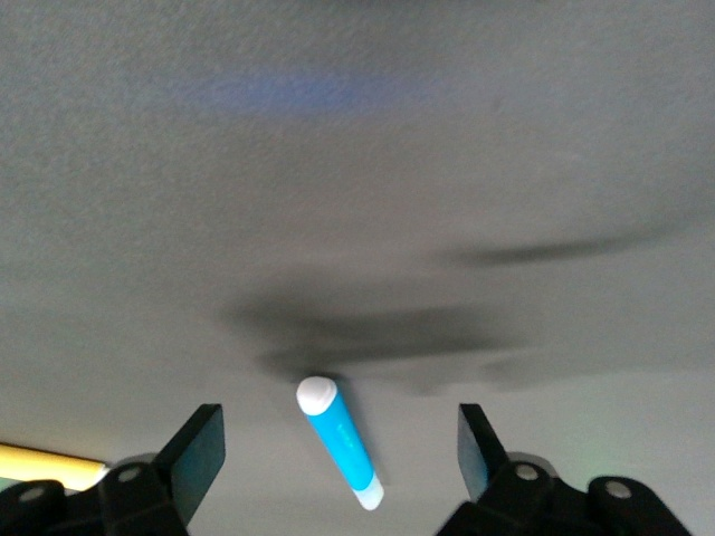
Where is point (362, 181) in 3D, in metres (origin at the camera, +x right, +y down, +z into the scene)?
(0.000, -0.020, 0.098)

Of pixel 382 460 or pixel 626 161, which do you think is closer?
pixel 626 161

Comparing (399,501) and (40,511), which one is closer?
(40,511)

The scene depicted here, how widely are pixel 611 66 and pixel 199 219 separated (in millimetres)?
95

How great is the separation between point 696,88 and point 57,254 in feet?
0.51

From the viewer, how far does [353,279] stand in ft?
0.40

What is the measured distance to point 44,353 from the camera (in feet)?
0.53

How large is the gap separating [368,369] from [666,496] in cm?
20.6

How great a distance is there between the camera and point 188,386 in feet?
0.57

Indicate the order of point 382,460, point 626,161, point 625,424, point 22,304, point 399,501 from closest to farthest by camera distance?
1. point 626,161
2. point 22,304
3. point 625,424
4. point 382,460
5. point 399,501

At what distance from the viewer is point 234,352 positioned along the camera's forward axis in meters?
0.15

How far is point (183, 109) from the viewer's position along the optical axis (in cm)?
8.7

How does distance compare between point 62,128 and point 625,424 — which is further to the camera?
point 625,424

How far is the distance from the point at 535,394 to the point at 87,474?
0.804ft

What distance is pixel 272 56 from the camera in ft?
0.26

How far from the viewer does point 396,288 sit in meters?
0.12

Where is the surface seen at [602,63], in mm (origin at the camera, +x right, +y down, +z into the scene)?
(43, -37, 77)

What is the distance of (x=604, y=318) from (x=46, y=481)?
0.15 m

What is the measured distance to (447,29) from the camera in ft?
0.24

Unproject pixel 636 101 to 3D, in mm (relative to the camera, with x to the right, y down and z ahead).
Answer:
(52, -32, 81)

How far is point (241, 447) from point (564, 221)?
0.616 feet

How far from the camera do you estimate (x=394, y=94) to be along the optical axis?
0.08 m

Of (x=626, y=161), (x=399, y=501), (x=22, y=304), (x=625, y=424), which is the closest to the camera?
(x=626, y=161)
